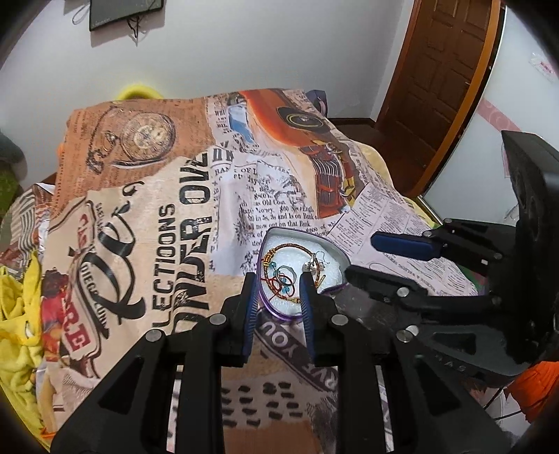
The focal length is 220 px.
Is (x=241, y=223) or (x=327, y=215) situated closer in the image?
(x=241, y=223)

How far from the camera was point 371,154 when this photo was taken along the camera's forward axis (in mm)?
503

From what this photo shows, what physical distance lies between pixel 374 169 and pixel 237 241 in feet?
1.146

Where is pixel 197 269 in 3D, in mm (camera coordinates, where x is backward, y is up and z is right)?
(-202, -44, -83)

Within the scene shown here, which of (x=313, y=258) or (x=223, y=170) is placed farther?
(x=223, y=170)

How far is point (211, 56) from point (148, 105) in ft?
2.476

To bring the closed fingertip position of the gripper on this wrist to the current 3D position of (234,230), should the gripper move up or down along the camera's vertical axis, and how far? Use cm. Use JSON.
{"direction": "up", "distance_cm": 2.9}

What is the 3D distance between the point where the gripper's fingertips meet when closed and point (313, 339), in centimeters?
6.0

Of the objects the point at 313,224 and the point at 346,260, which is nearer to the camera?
the point at 346,260

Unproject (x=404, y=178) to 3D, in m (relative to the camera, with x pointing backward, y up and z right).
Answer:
(-1.470, 0.370, 0.980)

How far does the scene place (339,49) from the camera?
3.797 feet

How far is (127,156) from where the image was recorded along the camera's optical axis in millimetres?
329

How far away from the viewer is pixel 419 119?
1408mm

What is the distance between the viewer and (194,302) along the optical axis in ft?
0.558

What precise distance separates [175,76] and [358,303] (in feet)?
4.287

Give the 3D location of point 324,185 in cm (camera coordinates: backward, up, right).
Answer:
(-32.3, 6.1, 6.7)

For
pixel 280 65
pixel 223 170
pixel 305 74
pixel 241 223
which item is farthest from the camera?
pixel 305 74

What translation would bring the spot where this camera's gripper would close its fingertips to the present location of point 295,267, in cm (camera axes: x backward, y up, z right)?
(-8.5, -0.8, 1.5)

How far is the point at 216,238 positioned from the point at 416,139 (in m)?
1.971

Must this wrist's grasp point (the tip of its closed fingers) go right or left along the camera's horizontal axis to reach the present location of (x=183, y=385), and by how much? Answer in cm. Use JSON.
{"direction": "left", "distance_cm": 2.8}

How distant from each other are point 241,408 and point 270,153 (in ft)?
1.100

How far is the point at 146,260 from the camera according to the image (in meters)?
0.201

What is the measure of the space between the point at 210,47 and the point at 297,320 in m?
1.313

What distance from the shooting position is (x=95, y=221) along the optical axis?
24.8cm

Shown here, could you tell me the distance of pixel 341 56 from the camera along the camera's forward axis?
1.214 meters

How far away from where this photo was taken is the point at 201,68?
91.5cm

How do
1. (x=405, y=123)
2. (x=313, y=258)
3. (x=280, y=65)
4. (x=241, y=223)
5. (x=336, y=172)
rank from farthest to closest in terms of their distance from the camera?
(x=405, y=123), (x=280, y=65), (x=336, y=172), (x=241, y=223), (x=313, y=258)
